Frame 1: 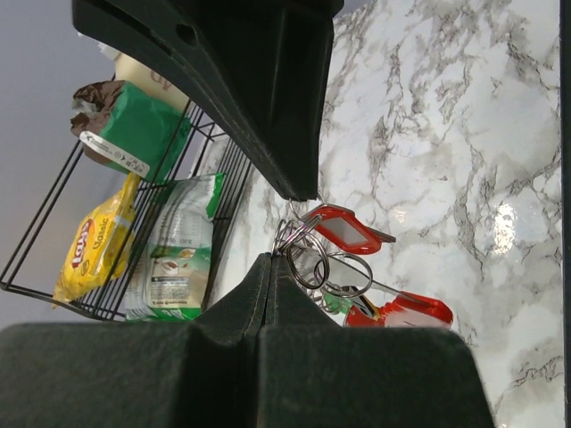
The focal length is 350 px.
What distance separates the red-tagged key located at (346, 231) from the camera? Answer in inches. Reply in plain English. It's roughly 6 inches from the lens.
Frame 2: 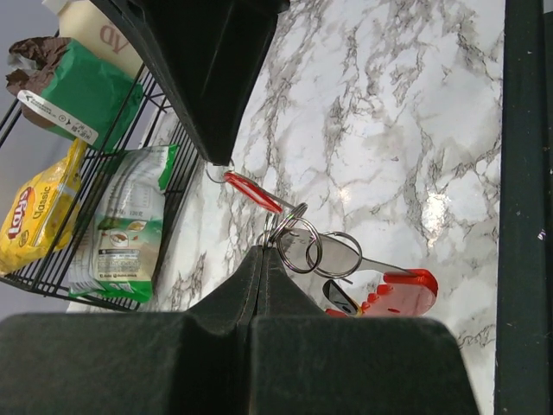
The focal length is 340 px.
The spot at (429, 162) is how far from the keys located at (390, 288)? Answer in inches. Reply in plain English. Just about 10 inches.
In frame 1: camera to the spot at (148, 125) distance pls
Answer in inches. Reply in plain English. 20 inches, roughly.
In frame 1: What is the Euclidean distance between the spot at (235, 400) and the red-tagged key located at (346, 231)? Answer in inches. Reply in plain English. approx 4 inches
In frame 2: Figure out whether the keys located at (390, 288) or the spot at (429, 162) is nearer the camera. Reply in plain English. The keys located at (390, 288) is closer.
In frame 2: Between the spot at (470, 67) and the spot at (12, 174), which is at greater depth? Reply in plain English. The spot at (12, 174) is further away.
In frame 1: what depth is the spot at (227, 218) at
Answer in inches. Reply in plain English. Maybe 25 inches.
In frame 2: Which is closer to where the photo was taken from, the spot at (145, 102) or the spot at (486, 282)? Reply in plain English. That's the spot at (486, 282).
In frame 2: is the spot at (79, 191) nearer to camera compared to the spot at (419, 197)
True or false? false
